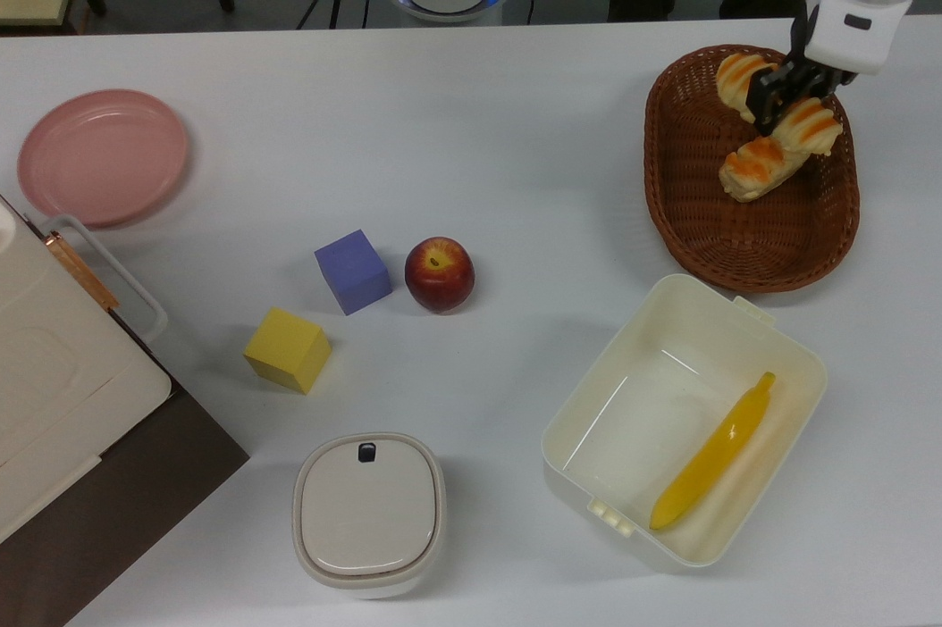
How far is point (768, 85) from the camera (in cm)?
75.9
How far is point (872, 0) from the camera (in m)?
0.65
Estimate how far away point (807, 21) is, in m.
0.72
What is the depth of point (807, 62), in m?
0.75
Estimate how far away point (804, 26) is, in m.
0.72
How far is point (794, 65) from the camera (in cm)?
75.6
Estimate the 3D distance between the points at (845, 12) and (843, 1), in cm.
0.9
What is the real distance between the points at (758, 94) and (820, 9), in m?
0.13
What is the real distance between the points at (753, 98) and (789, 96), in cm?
3.5
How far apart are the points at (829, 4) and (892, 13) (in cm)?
5.0
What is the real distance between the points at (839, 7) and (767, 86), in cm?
11.6
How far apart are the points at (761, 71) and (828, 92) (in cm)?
10.9
